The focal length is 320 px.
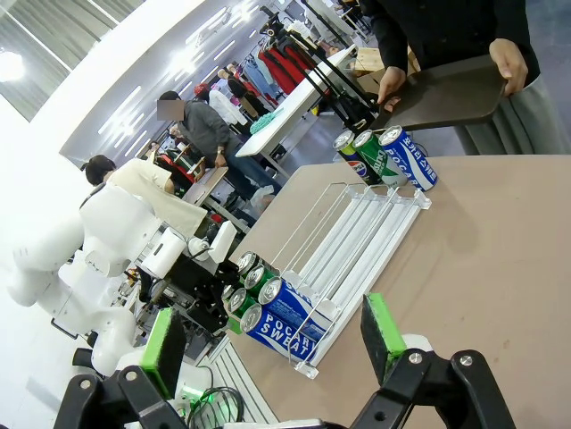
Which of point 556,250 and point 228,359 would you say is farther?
point 228,359

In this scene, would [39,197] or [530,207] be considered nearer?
[530,207]

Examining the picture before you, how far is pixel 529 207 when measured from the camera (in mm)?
376

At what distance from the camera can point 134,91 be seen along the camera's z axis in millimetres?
3956

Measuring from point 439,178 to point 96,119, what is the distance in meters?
4.54

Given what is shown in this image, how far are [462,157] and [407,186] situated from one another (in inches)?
5.24

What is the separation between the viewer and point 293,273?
0.68m

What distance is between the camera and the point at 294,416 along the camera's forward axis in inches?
18.35

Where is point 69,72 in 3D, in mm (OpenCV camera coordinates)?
(-2932, -2020, 3352)

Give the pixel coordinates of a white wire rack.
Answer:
(349, 242)

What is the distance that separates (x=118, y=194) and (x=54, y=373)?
3645 millimetres

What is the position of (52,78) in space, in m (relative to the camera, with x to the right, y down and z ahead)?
(-3.134, -1.931, 3.224)

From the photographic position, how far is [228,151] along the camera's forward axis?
2.75 meters

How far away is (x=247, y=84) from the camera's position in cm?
417.5

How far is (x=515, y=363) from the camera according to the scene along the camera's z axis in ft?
0.90

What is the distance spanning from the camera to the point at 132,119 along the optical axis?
4061mm

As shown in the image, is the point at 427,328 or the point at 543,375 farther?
the point at 427,328

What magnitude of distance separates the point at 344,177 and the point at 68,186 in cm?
382.1
